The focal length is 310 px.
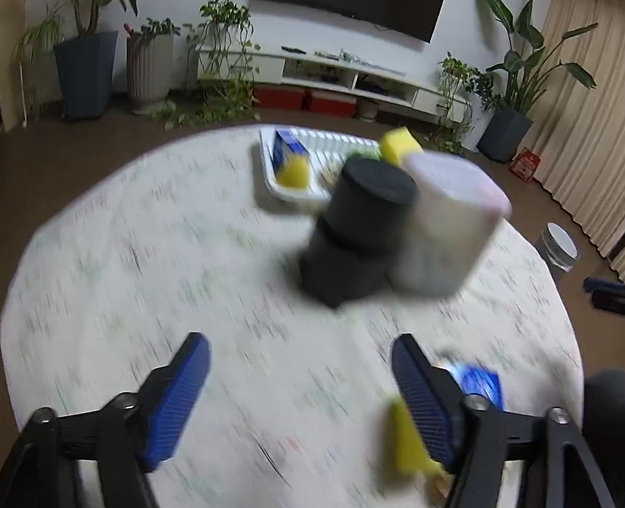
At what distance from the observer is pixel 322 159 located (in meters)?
0.486

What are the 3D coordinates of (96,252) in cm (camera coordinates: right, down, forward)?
(-20.9, -0.2, 25.0)

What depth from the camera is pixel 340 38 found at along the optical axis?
1.808 m

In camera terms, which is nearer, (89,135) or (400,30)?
(89,135)

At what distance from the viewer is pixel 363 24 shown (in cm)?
175.6

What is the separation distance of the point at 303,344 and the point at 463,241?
16.8cm

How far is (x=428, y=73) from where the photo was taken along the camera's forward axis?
210.5 centimetres

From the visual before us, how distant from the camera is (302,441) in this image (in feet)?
0.606

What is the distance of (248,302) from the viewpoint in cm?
25.9

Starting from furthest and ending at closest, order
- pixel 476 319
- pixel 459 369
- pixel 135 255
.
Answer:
pixel 476 319, pixel 135 255, pixel 459 369

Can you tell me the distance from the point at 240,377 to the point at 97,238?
204mm

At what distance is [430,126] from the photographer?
238.1 cm

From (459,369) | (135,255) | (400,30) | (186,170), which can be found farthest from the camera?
(400,30)

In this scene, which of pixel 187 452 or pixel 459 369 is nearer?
pixel 187 452

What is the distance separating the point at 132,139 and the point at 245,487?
1.620 meters

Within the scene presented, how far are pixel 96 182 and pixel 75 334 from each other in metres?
1.163

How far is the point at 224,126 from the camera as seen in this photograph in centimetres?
157.5

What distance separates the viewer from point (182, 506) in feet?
0.428

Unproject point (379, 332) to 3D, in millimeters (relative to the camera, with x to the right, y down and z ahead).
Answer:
(60, 70, 267)

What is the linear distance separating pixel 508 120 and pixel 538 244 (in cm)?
166.5

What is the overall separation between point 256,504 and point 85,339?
0.174 m

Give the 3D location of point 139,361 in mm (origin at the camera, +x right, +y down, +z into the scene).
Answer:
(-126, 79, 194)

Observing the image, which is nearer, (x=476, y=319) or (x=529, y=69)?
(x=476, y=319)
